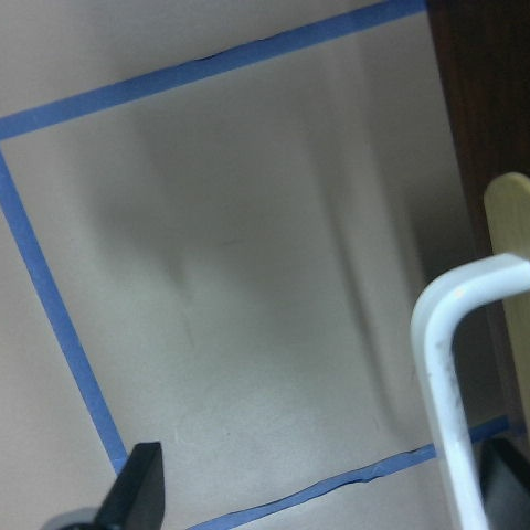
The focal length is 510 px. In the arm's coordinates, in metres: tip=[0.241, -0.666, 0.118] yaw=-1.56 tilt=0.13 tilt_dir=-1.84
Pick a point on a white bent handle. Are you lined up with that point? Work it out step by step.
White bent handle: pixel (452, 366)
Where the gripper would land: (272, 339)
Gap right in the image ≈ 0.033 m
Gap up in the image ≈ 0.033 m (measured in the arm's xy plane; from this camera angle, the point appears below the landing spot)
Image right, in the arm's axes = (cos(yaw), sin(yaw)) = (cos(-1.56), sin(-1.56)) = (0.011, -1.000)
Image up, in the arm's axes = (-sin(yaw), cos(yaw)) = (1.000, 0.011)
Move = gap right · image right + gap up · image up = 0.033 · (0.011, -1.000) + 0.033 · (1.000, 0.011) = (0.033, -0.033) m
Target = tip + move = (0.241, -0.666) + (0.033, -0.033) = (0.274, -0.699) m
Distance to move = √(0.033² + (-0.033)²) = 0.047 m
Lined up (within 0.02 m)? 0.047 ≥ 0.02, so no
